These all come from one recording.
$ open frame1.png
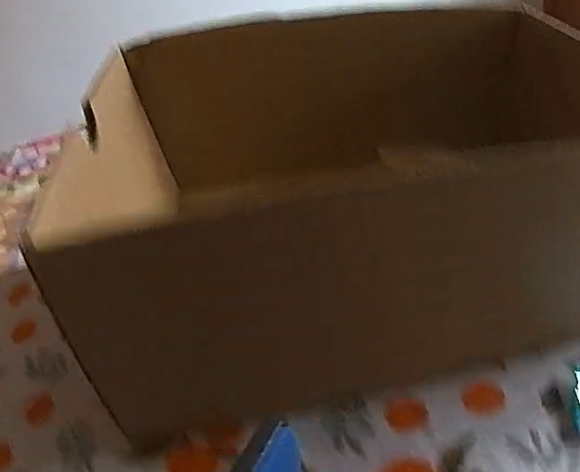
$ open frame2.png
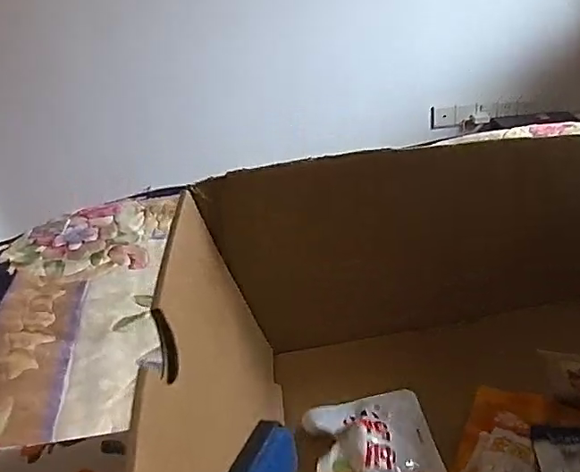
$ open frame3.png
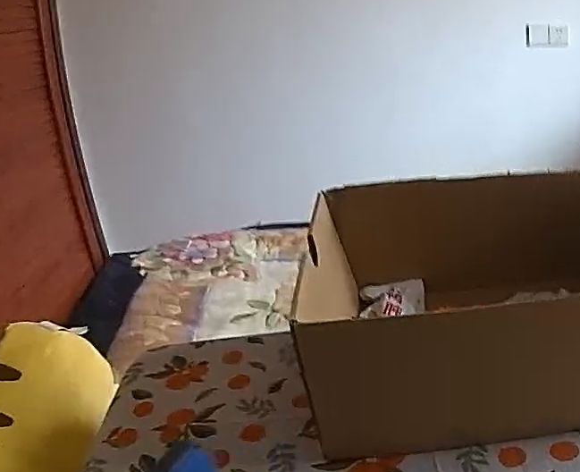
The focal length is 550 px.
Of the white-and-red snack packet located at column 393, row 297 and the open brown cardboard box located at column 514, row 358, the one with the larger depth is the white-and-red snack packet.
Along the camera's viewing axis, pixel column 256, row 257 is 1331 mm out.
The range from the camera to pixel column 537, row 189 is 500 mm.
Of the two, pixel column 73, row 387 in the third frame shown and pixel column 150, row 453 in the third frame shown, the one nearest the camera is pixel column 150, row 453 in the third frame shown.
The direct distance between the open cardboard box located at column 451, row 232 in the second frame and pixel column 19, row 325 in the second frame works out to 739 mm.
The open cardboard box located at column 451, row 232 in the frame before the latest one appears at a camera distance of 313 mm.
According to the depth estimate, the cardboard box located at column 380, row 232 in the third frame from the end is 191 mm from the camera.
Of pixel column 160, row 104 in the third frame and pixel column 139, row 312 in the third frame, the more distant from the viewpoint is pixel column 160, row 104 in the third frame.
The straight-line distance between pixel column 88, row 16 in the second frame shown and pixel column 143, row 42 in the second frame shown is 225 mm.
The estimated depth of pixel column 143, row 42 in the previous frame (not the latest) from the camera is 1761 mm.
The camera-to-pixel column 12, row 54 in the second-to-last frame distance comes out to 1710 mm.
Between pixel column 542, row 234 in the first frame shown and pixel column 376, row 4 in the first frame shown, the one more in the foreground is pixel column 542, row 234 in the first frame shown.
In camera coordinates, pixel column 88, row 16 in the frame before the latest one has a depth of 1691 mm.
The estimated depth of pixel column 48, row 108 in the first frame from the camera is 1925 mm.
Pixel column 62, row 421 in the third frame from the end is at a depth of 266 mm.
